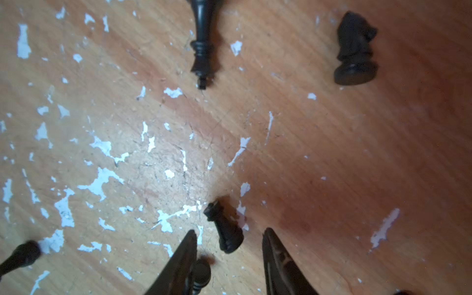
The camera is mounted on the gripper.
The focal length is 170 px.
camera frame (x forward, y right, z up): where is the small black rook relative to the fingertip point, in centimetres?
[0.9, -0.4, 0.0]

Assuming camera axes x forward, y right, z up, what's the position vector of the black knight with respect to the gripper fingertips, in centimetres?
[-1.5, 6.0, 9.2]

